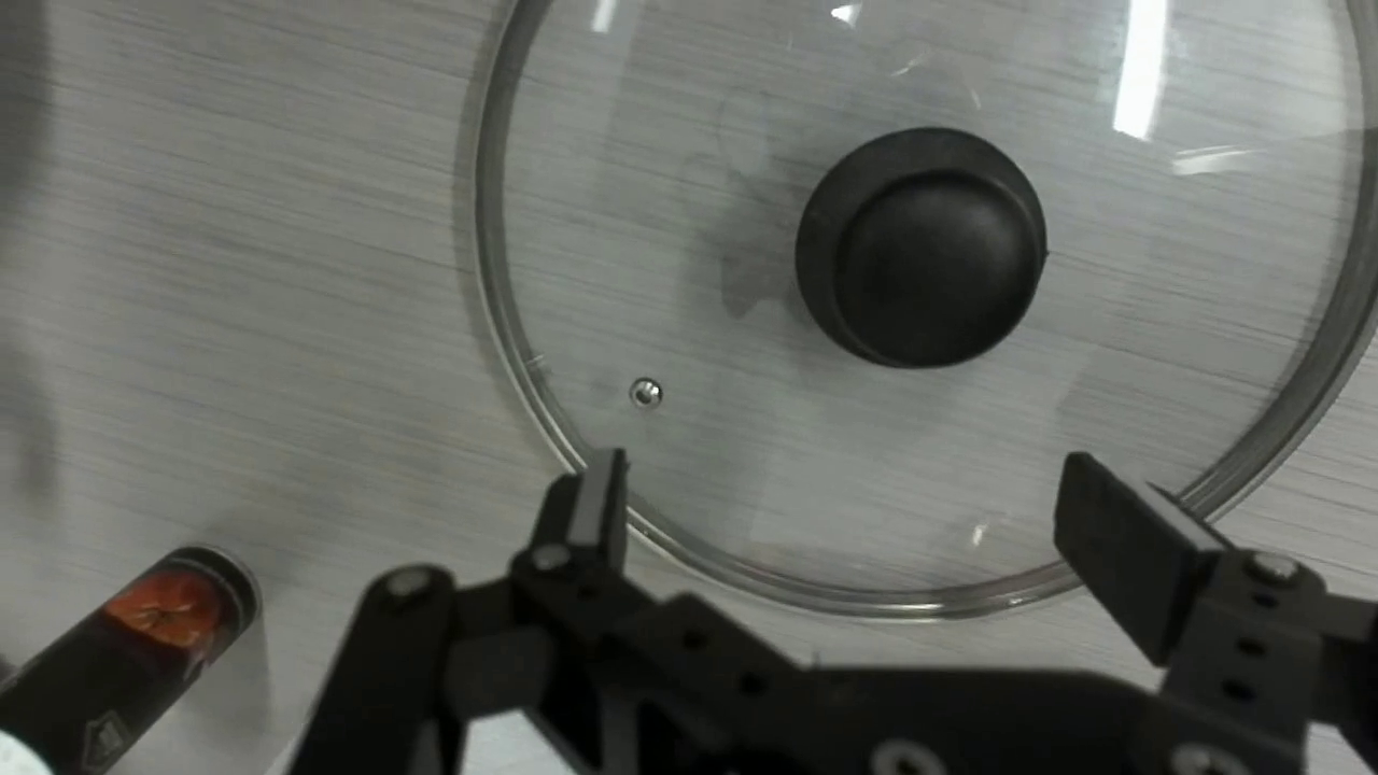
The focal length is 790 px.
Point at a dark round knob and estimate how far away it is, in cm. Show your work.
Pixel: (920, 249)
Edge pixels: (796, 258), (1046, 238)
Size in pixels = sqrt((1046 - 796)^2 + (258 - 238)^2) = 251 px
Actual size ≈ 5.7 cm
Distance from the camera = focal length * actual size / size in pixels = 790 * 5.7 / 251 = 17.9 cm
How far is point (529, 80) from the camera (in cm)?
22.9
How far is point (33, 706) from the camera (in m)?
0.225
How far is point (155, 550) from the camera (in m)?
0.306
